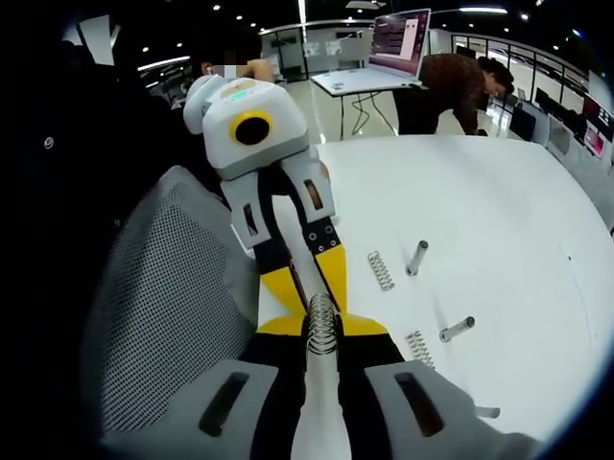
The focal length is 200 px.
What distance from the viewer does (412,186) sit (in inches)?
13.65

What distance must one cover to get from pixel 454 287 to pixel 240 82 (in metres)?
0.307

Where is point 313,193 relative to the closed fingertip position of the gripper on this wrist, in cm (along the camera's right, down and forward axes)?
(-0.5, -8.7, 2.4)

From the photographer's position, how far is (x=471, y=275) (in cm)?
21.0

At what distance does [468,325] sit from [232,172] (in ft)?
0.781

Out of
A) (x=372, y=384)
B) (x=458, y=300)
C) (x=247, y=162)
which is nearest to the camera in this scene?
(x=372, y=384)

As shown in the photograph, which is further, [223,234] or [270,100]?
[223,234]

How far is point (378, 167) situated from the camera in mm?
401

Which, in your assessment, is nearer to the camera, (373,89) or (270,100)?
(270,100)

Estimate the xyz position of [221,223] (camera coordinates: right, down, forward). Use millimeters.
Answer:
(-130, -4, 260)

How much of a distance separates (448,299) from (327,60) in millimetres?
5405

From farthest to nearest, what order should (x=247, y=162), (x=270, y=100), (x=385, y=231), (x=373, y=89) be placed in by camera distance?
(x=373, y=89) > (x=385, y=231) > (x=247, y=162) > (x=270, y=100)

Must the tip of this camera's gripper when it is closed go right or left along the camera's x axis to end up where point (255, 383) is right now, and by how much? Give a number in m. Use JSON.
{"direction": "left", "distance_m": 0.022}

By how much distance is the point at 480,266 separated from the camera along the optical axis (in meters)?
0.215

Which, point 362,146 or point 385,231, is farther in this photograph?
point 362,146

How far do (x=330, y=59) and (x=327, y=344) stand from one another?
5470 millimetres

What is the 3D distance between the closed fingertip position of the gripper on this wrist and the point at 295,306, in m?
0.019

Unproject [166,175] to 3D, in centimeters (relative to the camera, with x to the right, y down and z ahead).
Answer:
(-17.6, -6.0, 18.8)

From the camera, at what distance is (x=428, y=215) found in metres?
0.295

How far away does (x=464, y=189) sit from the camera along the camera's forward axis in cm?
32.1

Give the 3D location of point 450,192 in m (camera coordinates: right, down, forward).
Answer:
(0.258, -0.066, 0.322)

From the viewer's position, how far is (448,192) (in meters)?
0.322

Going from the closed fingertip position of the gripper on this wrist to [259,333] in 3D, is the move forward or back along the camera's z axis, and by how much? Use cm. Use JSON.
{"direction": "back", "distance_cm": 4.4}

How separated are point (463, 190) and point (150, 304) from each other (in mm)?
511

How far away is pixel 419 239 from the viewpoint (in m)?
0.268

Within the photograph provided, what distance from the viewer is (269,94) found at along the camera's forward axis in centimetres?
10.0

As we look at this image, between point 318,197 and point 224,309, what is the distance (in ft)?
0.596
